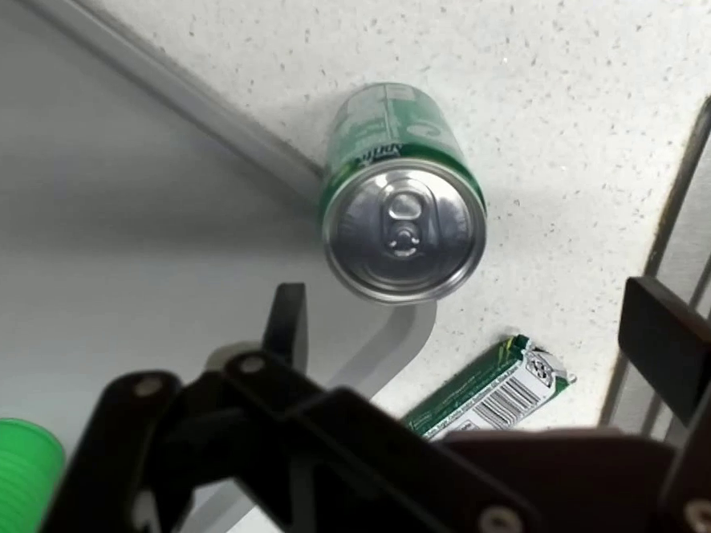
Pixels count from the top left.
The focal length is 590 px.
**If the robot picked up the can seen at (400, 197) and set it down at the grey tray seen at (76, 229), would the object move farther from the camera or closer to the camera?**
farther

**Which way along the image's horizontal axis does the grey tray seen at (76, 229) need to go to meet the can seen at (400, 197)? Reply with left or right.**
right

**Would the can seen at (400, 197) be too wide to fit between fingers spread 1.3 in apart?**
yes

